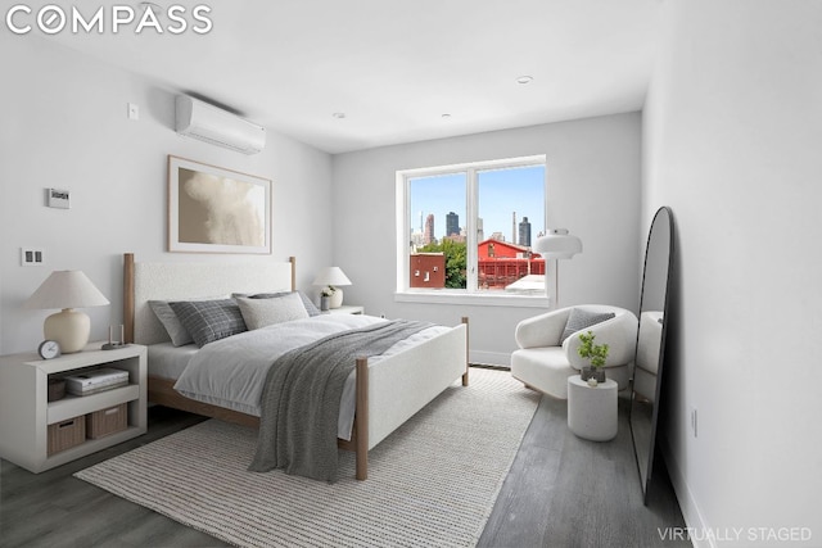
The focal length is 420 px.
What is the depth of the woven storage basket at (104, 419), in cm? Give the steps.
Edges: (86, 428), (127, 416)
Physical size ≈ 27.6 cm
Size in pixels = √((127 - 86)² + (428 - 416)²) = 43 px
Distance from the camera = focal length × physical size / size in pixels = 420 × 27.6 / 43 = 269.6 cm
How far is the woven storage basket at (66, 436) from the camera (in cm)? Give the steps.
Edges: (47, 441), (86, 429)
Physical size ≈ 24.4 cm
Size in pixels = √((86 - 47)² + (441 - 429)²) = 41 px
Distance from the camera = focal length × physical size / size in pixels = 420 × 24.4 / 41 = 250.0 cm
